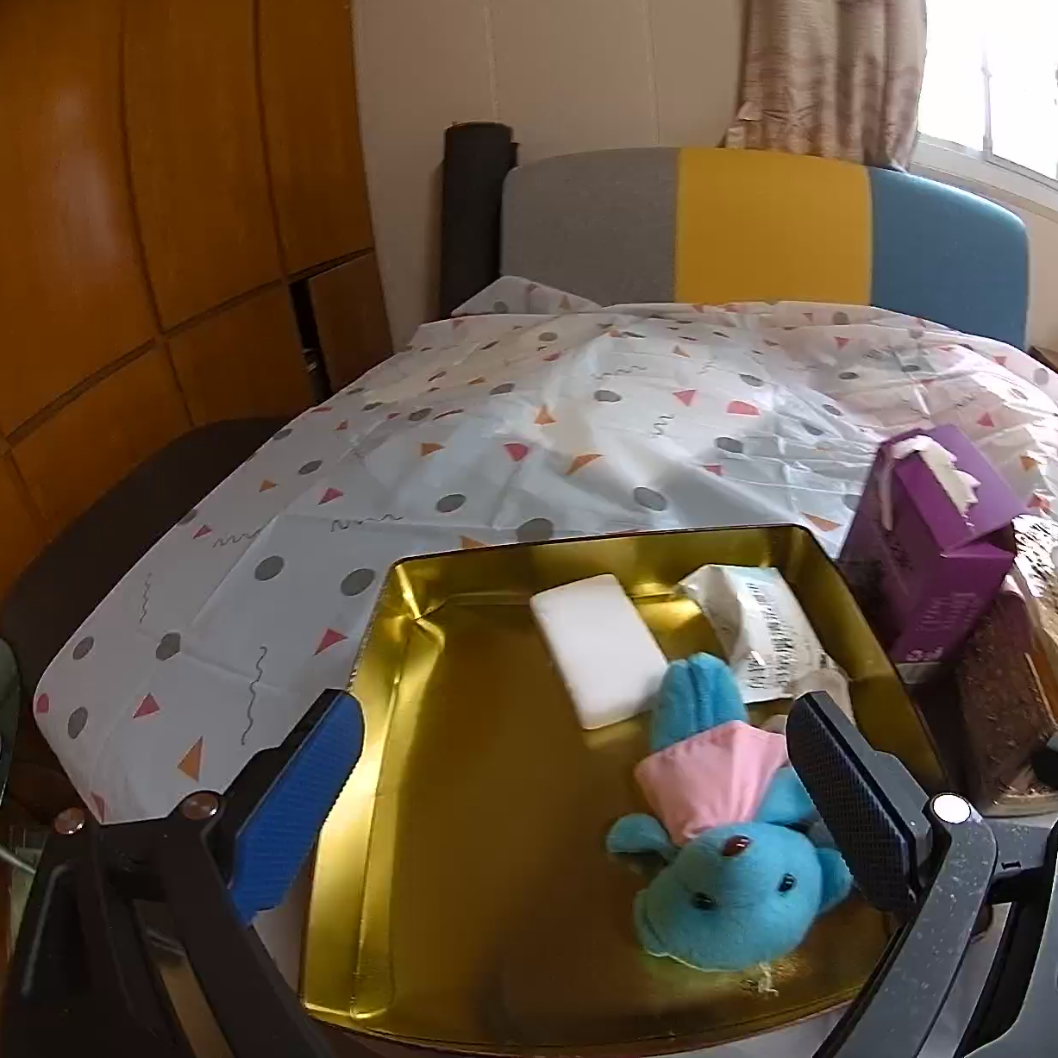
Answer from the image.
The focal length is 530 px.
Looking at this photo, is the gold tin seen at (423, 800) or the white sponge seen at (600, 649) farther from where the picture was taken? Farther: the white sponge
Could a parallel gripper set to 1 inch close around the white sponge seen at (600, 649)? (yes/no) No
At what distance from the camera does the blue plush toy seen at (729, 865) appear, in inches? Roughly 6.1 inches.
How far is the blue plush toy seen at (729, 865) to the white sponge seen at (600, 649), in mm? It's about 156 millimeters.
